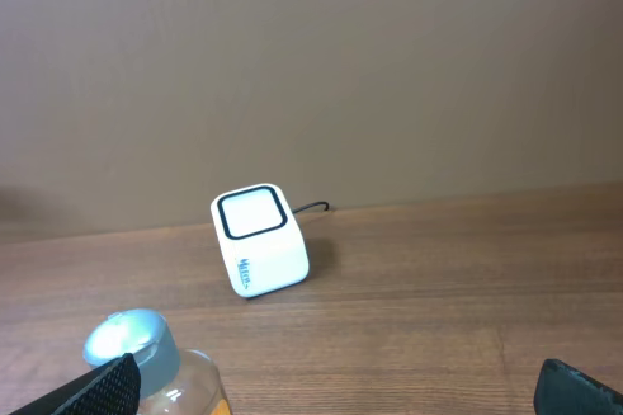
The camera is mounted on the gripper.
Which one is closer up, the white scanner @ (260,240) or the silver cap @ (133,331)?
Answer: Going with the silver cap.
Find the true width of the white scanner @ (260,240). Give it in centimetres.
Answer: 8.7 cm
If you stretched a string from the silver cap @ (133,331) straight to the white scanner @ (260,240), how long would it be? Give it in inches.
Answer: Estimated: 11.5 in.
